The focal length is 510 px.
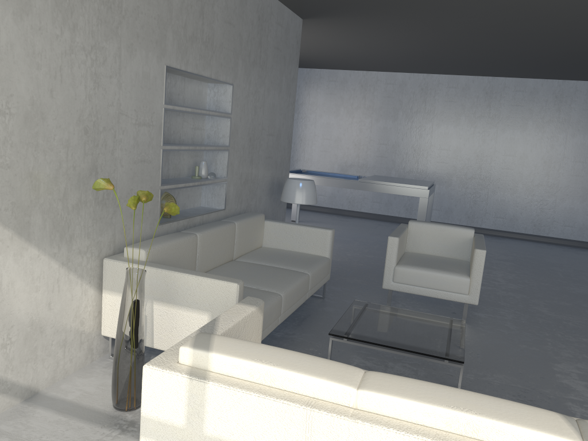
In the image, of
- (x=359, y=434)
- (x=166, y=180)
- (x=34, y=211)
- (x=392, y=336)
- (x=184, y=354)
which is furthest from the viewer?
(x=166, y=180)

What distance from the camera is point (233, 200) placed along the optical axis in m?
4.24

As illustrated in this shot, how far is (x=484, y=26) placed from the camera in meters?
4.82

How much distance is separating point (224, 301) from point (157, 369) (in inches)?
37.9

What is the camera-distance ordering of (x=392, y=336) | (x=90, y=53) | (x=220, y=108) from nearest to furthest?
(x=90, y=53), (x=392, y=336), (x=220, y=108)

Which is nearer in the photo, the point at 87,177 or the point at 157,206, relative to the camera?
the point at 87,177

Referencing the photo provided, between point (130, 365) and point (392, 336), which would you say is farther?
point (392, 336)

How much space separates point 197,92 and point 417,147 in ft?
17.7

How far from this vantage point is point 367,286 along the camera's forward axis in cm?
476

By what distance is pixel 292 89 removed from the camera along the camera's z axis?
5.21m

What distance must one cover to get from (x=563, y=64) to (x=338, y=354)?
5246 mm

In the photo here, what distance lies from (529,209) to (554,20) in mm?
4204

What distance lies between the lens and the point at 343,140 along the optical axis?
349 inches

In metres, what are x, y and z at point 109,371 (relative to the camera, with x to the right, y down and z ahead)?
(-0.99, 0.81, 2.72)

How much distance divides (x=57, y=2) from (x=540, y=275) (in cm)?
549

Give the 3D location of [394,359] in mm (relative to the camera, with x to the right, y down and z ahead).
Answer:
(629, 870, 3195)

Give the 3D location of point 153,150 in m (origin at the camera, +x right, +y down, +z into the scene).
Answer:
(-0.85, -0.42, 3.07)

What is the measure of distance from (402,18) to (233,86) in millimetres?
1911

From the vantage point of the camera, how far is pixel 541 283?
5453mm

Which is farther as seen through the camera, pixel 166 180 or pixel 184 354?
pixel 166 180

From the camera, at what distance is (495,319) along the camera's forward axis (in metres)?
4.13

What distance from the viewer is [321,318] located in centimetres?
380

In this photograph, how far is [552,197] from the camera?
7.91 meters
